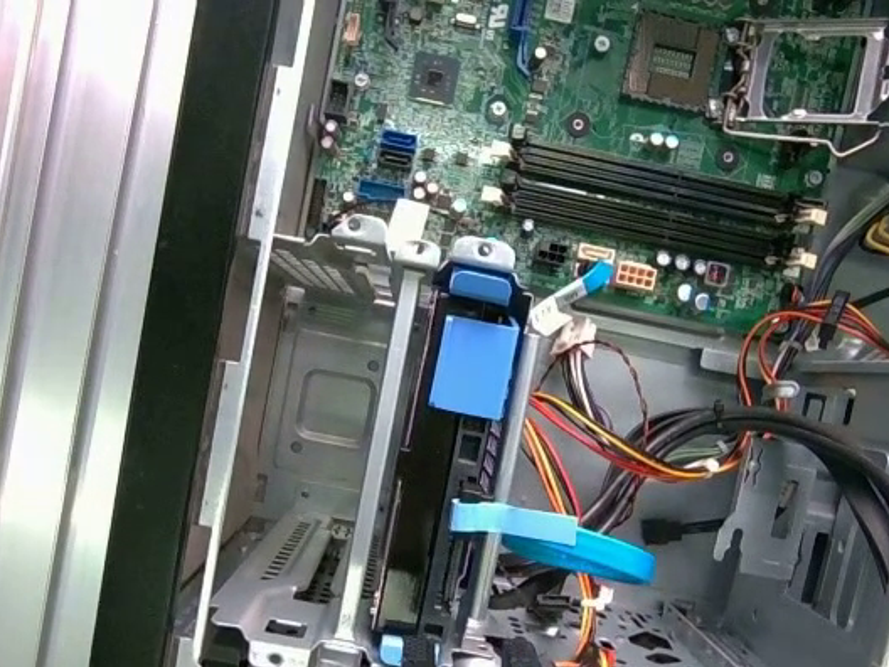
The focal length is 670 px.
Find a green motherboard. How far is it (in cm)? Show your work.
Location: (590, 83)
Edges: (328, 92), (827, 170)
Apparent size = √((827 - 328)² + (170 - 92)²) = 505 px
True size ≈ 24.6 cm
Distance from the camera = focal length · true size / apparent size = 670 · 24.6 / 505 = 32.6 cm
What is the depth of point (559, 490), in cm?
27.4
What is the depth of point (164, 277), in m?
0.166
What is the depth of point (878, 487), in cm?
24.0
